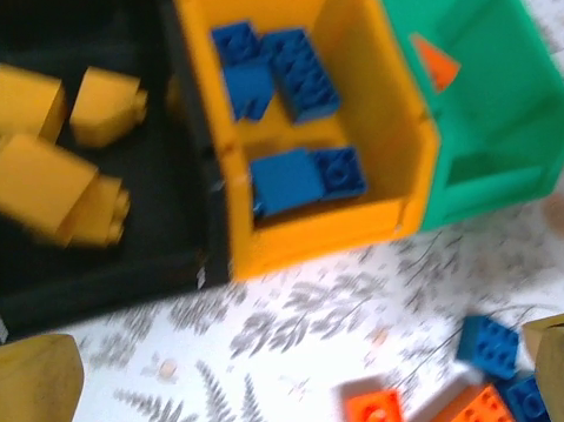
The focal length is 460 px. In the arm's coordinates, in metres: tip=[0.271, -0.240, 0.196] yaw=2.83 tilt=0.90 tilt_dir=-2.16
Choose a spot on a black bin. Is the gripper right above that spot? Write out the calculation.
Black bin: at (73, 296)
Going straight down, the gripper lands at: (202, 370)
Offset right in the image ≈ -0.065 m
Offset up in the image ≈ 0.030 m
Image right, in the arm's axes = (cos(yaw), sin(yaw)) = (cos(2.83), sin(2.83)) = (-0.952, 0.307)
Image up, in the arm's axes = (-sin(yaw), cos(yaw)) = (-0.307, -0.952)
Move = offset right × image right + offset up × image up = -0.065 × (-0.952, 0.307) + 0.030 × (-0.307, -0.952) = (0.053, -0.049) m
Target = tip + move = (0.271, -0.240) + (0.053, -0.049) = (0.324, -0.289) m
Distance to move = √(0.053² + (-0.049)²) = 0.072 m
Lined up (within 0.02 m)? 0.072 ≥ 0.02, so no
